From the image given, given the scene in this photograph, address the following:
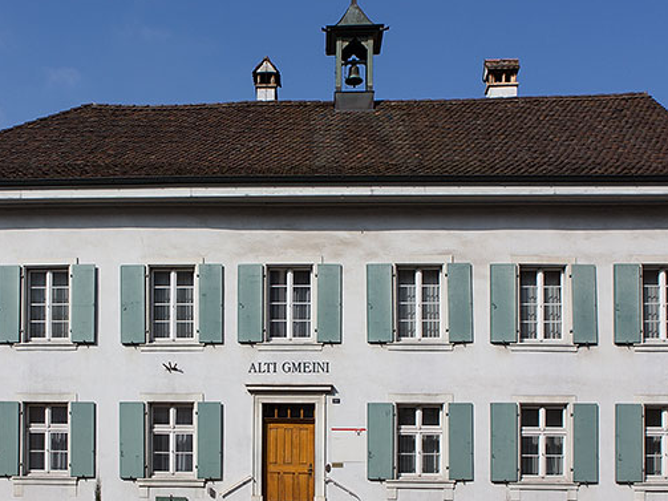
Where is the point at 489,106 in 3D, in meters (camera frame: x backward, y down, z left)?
(-23.96, -3.43, -3.70)

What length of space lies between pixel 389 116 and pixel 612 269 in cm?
672

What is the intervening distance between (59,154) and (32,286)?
297 centimetres

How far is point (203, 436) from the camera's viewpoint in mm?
18906

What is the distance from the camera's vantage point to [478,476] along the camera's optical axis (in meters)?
19.0

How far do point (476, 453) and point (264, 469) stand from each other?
13.3ft

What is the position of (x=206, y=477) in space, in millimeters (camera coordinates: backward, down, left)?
(-18859, 4362, 2447)

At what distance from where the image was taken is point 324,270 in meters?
19.3

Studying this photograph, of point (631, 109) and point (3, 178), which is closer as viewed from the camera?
point (3, 178)

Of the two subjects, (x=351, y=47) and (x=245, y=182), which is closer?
(x=245, y=182)

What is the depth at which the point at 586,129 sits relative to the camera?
72.6 feet

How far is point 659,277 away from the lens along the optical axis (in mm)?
19712

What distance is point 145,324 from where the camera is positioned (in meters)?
19.1

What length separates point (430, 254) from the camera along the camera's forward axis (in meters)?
19.5

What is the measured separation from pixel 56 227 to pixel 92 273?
121 centimetres

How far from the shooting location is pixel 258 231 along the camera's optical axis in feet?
63.8

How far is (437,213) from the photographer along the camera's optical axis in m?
19.6

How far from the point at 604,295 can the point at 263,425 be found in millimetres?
7069

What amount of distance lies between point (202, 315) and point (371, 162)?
14.7 feet

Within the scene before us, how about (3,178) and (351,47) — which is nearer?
(3,178)

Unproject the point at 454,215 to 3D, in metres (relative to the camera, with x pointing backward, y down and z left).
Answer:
(-19.58, -0.68, -2.36)
